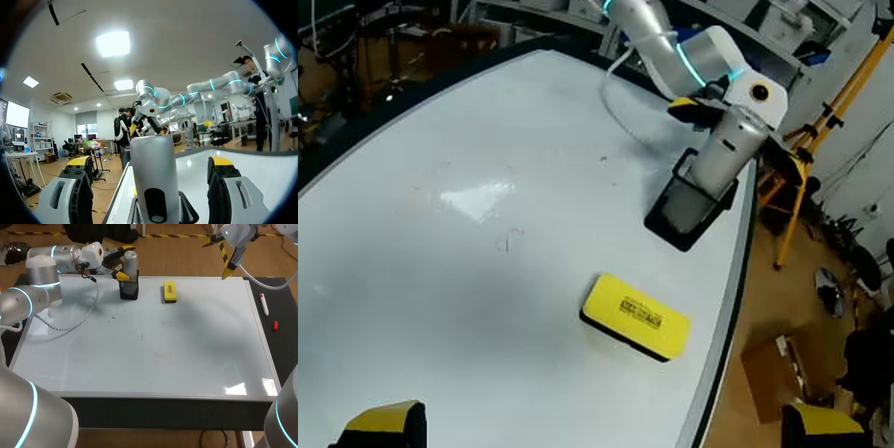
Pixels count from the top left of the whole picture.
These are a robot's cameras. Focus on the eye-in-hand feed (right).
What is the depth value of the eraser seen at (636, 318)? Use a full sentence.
The eraser seen at (636, 318) is at a depth of 303mm.
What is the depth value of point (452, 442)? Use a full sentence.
Point (452, 442) is at a depth of 200mm.
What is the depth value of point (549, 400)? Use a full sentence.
Point (549, 400) is at a depth of 249mm.
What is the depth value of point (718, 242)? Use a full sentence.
Point (718, 242) is at a depth of 441mm.
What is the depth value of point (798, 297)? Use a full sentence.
Point (798, 297) is at a depth of 1576mm.
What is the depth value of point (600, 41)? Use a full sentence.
Point (600, 41) is at a depth of 1938mm.
